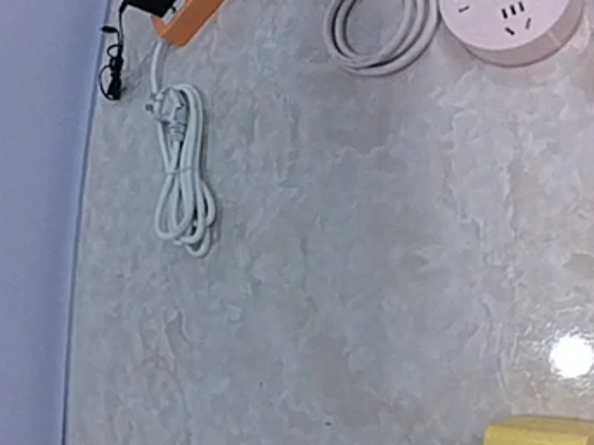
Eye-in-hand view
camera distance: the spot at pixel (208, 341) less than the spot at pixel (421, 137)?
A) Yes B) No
B
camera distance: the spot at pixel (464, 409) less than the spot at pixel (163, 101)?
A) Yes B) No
A
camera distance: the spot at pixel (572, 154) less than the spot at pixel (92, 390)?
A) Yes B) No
A
